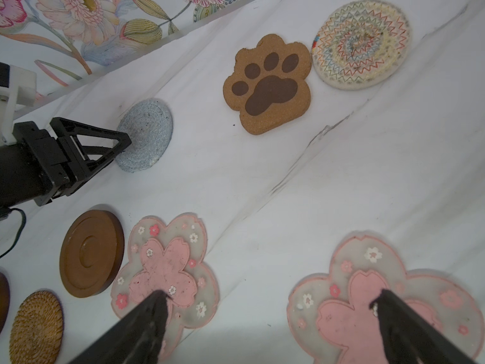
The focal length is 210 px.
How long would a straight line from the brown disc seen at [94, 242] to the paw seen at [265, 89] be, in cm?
I'd say 31.0 centimeters.
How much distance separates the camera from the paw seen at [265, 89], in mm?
Its depth is about 266 millimeters.
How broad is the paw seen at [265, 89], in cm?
Looks like 11.4 centimeters.
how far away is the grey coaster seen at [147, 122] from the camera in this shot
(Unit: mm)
Looks like 324 millimeters.
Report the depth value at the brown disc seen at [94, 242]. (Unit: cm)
Roughly 30.2 centimeters from the viewpoint.
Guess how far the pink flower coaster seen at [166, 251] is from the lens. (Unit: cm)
Depth: 26.8 centimeters.
